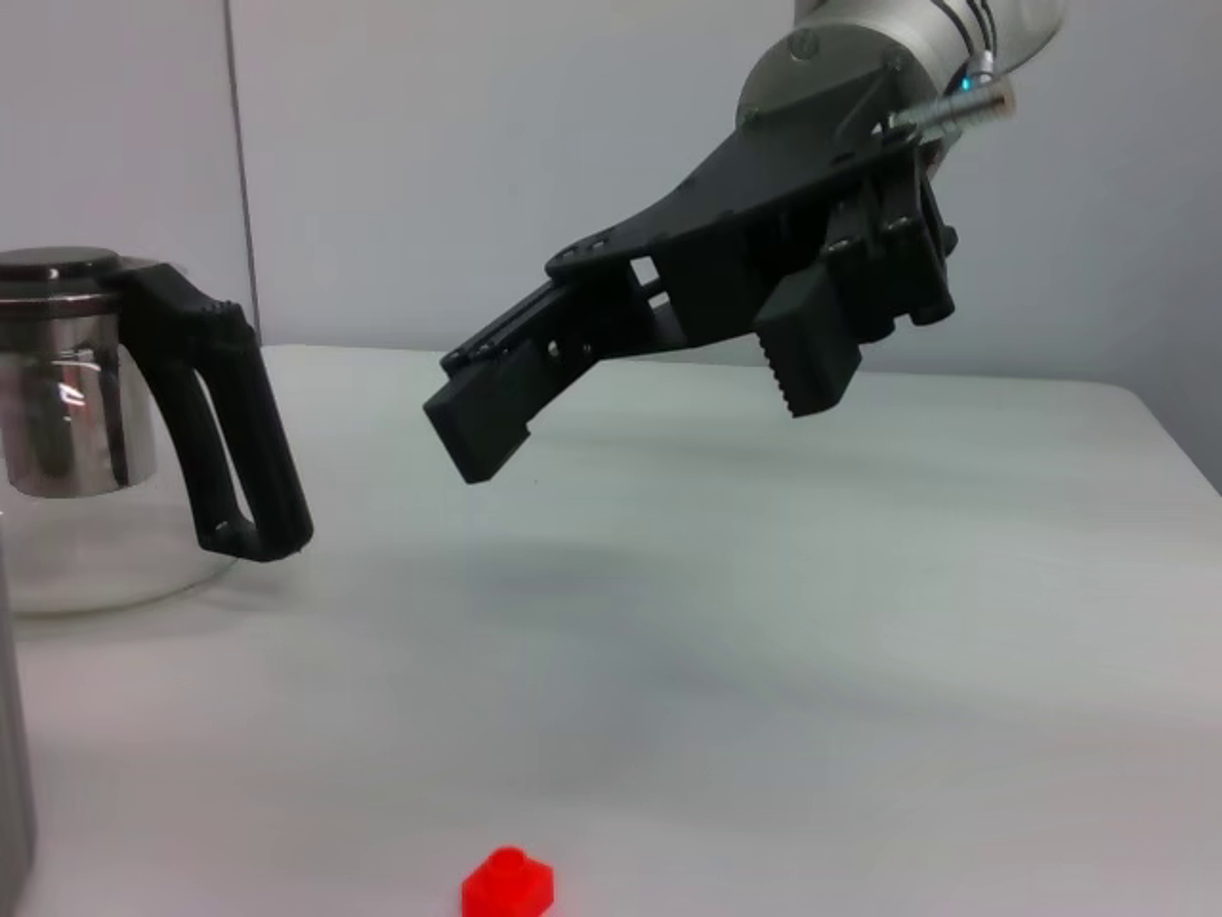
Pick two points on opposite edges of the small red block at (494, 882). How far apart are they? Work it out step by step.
True size: about 2.1 cm
Endpoints: (463, 882), (552, 882)
Size in pixels = 552 - 463 = 89 px
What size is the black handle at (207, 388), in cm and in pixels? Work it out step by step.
True size: about 11.0 cm
Endpoints: (160, 265), (274, 561)
Size in pixels = sqrt((274 - 160)^2 + (561 - 265)^2) = 317 px
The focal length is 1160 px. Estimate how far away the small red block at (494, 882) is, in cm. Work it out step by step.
Distance from the camera = focal length * true size / size in pixels = 1160 * 2.1 / 89 = 27.4 cm
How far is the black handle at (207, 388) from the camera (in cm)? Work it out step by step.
Distance from the camera = focal length * true size / size in pixels = 1160 * 11.0 / 317 = 40.3 cm
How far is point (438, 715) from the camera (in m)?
0.356
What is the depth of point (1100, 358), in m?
0.751
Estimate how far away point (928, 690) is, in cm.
37.1
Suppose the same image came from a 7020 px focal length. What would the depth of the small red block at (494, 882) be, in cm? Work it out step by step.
Distance from the camera = focal length * true size / size in pixels = 7020 * 2.1 / 89 = 165.6 cm
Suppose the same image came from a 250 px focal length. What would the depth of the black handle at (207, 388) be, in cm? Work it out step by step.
Distance from the camera = focal length * true size / size in pixels = 250 * 11.0 / 317 = 8.7 cm
